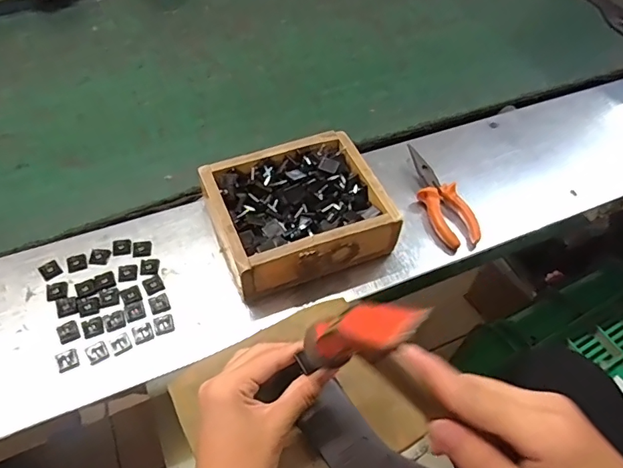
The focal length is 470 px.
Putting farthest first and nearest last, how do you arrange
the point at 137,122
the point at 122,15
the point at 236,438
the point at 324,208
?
the point at 122,15
the point at 137,122
the point at 324,208
the point at 236,438

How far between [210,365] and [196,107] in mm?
450

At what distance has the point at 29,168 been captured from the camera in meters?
0.643

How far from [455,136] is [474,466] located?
52.7 centimetres

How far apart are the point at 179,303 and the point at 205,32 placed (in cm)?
56.2

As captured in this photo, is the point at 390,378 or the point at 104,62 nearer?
the point at 390,378

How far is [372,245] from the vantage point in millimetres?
504

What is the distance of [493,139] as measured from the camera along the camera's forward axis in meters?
0.688

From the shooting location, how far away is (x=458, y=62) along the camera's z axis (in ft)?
2.737

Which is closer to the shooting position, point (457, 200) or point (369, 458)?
point (369, 458)

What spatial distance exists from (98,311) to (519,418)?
1.300 feet

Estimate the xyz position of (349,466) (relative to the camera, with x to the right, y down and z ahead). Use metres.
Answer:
(0.030, 0.182, 0.370)

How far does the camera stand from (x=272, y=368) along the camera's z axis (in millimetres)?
353

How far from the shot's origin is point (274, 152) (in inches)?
21.53

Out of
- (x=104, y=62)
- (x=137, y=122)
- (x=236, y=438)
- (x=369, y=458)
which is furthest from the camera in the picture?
(x=104, y=62)

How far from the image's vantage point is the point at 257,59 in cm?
80.9

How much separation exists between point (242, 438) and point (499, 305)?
1175 mm

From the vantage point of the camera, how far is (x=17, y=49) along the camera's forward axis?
2.720ft

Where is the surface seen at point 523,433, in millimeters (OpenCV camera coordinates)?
(108, 102, 241)

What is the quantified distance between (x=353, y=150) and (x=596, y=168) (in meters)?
0.383

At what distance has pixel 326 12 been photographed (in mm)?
929

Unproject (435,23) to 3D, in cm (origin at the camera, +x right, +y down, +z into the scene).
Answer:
(23.7, -40.2, 90.4)

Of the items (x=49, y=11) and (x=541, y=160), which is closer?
(x=541, y=160)
